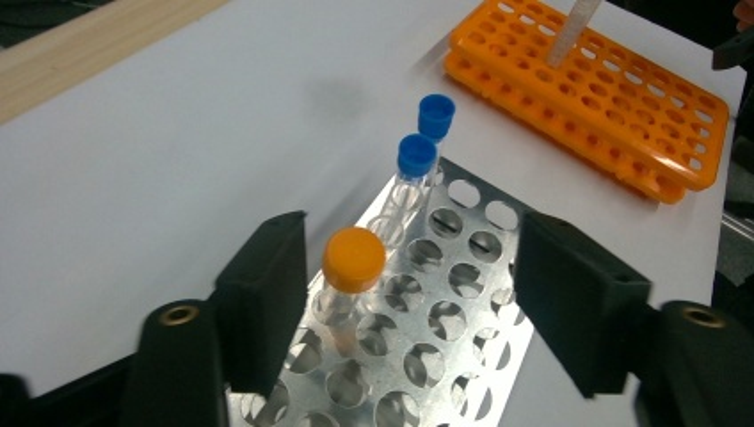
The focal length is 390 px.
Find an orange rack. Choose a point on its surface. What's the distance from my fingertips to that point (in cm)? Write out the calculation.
Where the fingertips would meet: at (410, 239), depth ≈ 11.4 cm
Orange rack: at (635, 118), depth ≈ 32.0 cm
Forward = object depth − fingertip depth = 32.0 − 11.4 = 20.6 cm
Right of the fingertips ≈ 20.7 cm
Down from the fingertips ≈ -8.7 cm
Distance = √(forward² + right² + down²) = √(20.6² + 20.7² + (-8.7)²) = 30.5 cm
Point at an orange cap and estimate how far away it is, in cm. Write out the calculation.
Position in the image: (354, 249)
Opposite edges: (353, 228), (353, 292)
Span in pixels = 292 − 228 = 64 px
Real span ≈ 2.2 cm
Distance from the camera = focal length × real span / span in pixels = 390 × 2.2 / 64 = 13.4 cm
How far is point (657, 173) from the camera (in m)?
0.325
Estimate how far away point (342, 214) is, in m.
0.282
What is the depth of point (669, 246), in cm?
32.0
